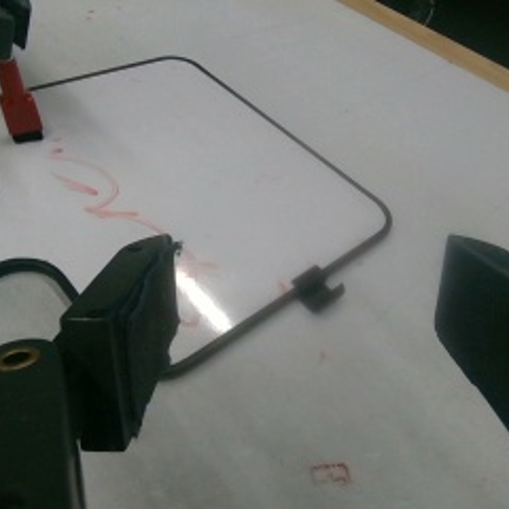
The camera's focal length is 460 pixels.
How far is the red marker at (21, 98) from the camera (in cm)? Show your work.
Actual size: about 1.6 cm
Edge pixels: (0, 106), (33, 95)
Size in the image = sqrt((33 - 0)^2 + (106 - 95)^2) = 35 px
Distance from the camera = focal length * actual size / size in the image = 460 * 1.6 / 35 = 21.0 cm
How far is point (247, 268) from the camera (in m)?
0.211
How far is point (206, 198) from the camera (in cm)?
23.6
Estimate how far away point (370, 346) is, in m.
0.196
